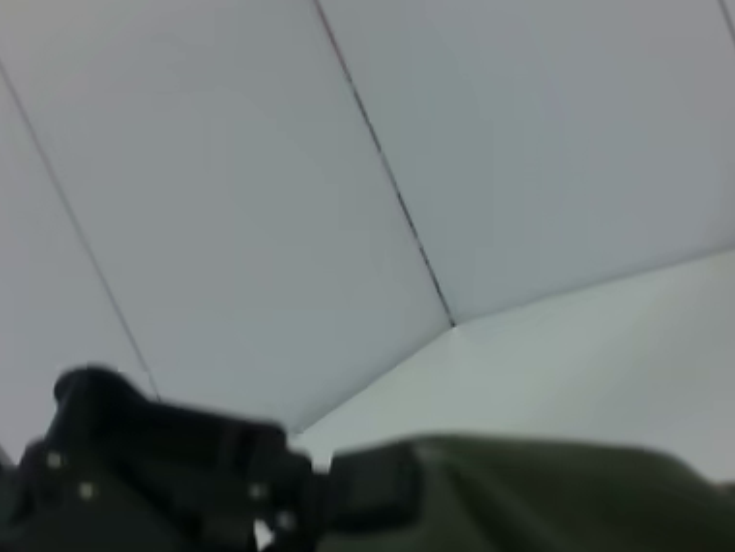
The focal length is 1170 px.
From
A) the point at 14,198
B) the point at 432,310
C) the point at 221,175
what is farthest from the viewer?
the point at 432,310

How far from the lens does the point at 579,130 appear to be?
3.788 ft

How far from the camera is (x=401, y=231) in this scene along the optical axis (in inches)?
52.12

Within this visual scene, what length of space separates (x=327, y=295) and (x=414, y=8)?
0.30 metres

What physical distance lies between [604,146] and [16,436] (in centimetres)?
60.7

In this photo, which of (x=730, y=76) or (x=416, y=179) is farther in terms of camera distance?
(x=416, y=179)

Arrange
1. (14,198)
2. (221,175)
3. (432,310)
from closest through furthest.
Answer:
1. (14,198)
2. (221,175)
3. (432,310)

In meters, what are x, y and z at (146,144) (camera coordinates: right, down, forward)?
(-0.212, -0.126, 1.118)

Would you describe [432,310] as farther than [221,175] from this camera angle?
Yes

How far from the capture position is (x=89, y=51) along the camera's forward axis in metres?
1.09

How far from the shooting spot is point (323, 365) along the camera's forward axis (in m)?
1.23

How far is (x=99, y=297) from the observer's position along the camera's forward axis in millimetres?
1054

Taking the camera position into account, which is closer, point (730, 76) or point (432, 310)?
point (730, 76)

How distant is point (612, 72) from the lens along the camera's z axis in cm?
111.0

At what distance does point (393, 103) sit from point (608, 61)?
25.4 cm

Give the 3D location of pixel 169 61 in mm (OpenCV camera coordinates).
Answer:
(-194, -210, 1151)

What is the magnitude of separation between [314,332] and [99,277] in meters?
0.26

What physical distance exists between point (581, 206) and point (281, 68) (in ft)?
1.12

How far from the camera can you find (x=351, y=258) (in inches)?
50.12

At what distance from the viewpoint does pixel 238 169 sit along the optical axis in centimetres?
118.8

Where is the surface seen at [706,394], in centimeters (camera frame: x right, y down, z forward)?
(21.8, 7.7, 77.4)

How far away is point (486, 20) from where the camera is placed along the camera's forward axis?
1166 millimetres

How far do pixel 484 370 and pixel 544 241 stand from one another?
19.9 centimetres
